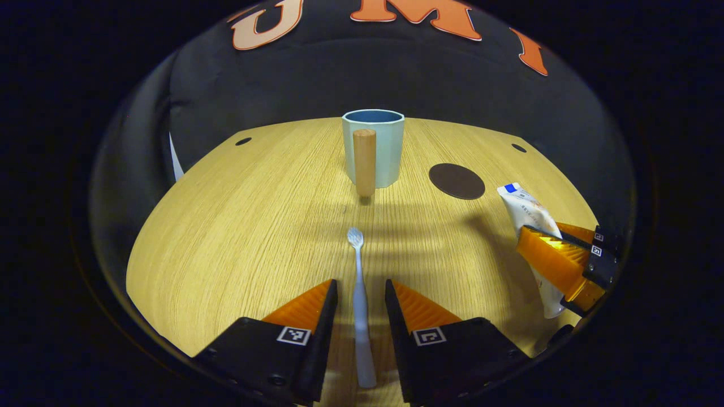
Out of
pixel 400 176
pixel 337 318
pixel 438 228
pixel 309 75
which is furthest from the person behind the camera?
pixel 309 75

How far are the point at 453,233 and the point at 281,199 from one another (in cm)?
22.9

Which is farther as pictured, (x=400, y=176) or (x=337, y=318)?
(x=400, y=176)

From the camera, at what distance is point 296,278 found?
0.158m

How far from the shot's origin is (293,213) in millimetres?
216

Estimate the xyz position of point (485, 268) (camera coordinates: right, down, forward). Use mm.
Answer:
(135, 76, 152)

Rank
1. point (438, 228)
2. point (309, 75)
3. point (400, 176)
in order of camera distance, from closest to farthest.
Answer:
point (438, 228)
point (400, 176)
point (309, 75)

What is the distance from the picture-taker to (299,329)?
66 millimetres

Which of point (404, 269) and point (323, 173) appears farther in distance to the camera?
point (323, 173)

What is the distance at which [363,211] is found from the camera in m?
0.218

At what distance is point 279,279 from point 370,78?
550 millimetres

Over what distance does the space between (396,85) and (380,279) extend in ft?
1.743

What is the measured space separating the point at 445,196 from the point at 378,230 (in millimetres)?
111

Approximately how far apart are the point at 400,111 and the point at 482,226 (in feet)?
1.497

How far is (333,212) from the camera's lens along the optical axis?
21.8 cm

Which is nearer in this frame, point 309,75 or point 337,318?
point 337,318

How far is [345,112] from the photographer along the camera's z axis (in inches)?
19.34

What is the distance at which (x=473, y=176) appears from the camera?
10.23 inches

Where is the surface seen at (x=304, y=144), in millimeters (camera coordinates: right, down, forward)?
(-123, -153, 355)

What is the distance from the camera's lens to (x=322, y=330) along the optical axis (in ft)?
0.238

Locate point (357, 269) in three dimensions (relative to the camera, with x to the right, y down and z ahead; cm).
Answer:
(-0.3, 6.7, 16.3)

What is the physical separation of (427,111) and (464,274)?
0.524 meters

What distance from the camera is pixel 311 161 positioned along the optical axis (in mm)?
302
